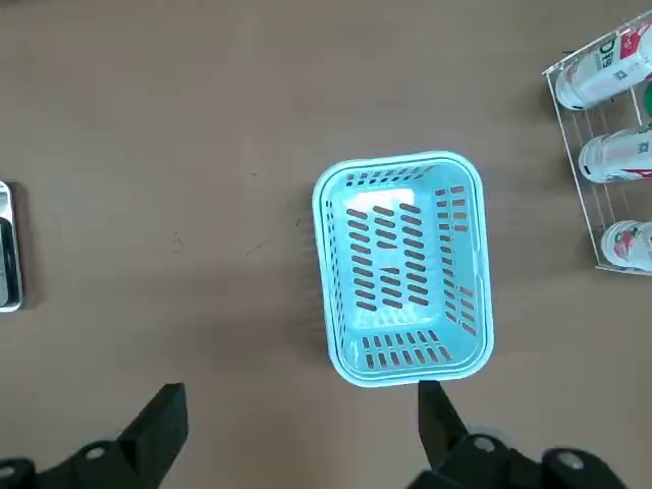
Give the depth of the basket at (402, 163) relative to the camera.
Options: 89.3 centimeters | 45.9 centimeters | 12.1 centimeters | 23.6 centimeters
45.9 centimeters

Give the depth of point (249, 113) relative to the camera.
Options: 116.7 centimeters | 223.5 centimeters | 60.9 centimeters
60.9 centimeters

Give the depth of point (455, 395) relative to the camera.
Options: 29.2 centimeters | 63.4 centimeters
63.4 centimeters

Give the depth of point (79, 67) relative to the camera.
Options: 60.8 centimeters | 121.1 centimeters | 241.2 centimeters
60.8 centimeters

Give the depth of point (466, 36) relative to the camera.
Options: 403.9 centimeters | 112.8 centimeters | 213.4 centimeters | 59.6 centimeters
59.6 centimeters

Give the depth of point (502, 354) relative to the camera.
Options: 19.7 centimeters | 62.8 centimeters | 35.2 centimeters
62.8 centimeters

